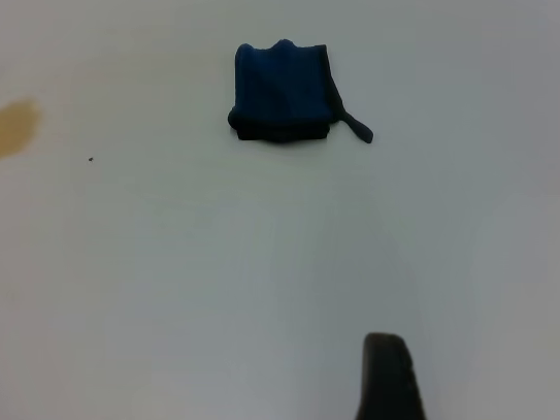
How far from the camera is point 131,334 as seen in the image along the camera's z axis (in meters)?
0.490

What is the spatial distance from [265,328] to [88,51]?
354mm

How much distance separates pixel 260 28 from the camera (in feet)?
2.177

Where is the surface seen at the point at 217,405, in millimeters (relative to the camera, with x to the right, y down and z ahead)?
(-46, 143, 462)

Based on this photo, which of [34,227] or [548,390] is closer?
[548,390]

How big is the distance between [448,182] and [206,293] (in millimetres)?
234

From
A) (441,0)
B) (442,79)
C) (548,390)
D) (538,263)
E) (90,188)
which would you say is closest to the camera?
(548,390)

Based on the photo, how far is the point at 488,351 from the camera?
0.480 meters

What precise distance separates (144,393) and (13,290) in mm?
142

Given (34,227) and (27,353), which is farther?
(34,227)

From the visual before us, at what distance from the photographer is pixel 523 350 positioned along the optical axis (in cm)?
48.0

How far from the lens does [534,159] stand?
571 mm

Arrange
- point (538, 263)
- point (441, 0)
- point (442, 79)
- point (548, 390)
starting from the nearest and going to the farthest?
1. point (548, 390)
2. point (538, 263)
3. point (442, 79)
4. point (441, 0)

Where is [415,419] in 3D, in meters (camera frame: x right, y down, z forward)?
(0.021, 0.032, 0.097)

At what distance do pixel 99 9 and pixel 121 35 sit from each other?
0.049 meters

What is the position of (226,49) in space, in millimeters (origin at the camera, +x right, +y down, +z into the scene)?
(-55, -166, 648)

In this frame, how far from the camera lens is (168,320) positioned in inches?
19.53

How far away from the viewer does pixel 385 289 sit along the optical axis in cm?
50.7

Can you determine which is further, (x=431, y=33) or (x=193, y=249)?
(x=431, y=33)

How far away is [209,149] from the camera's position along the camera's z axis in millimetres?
582

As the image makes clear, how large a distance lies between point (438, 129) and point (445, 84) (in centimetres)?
5.8

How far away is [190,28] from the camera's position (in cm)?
66.5

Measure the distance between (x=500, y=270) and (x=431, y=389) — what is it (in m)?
0.118
